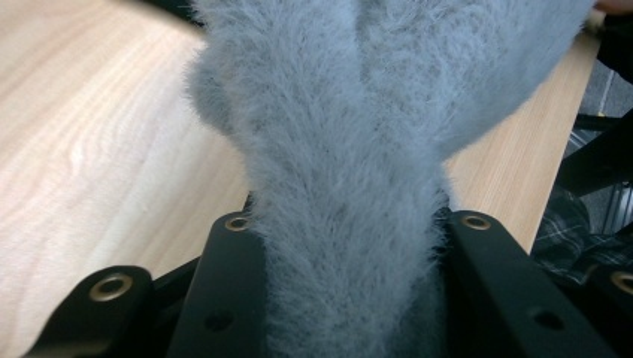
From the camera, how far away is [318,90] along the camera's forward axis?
72mm

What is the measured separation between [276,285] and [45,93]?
0.202 metres

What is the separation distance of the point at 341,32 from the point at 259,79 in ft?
0.071

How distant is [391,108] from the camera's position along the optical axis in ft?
0.250

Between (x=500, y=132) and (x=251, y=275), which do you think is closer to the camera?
(x=251, y=275)

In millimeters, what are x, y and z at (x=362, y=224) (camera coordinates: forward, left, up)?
(70, -10, -10)

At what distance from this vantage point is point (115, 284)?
61 mm

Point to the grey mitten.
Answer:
(351,134)

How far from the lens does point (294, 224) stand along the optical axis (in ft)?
0.231

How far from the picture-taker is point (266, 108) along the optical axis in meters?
0.072

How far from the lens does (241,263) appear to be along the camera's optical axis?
66 millimetres

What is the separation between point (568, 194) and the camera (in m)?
0.380

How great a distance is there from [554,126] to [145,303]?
0.332 meters

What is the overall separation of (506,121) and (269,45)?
0.847 feet

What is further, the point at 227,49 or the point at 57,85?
the point at 57,85

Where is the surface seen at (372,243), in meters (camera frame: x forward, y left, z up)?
(0.069, -0.012, -0.014)

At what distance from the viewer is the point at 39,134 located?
17.9 cm

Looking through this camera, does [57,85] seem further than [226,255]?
Yes
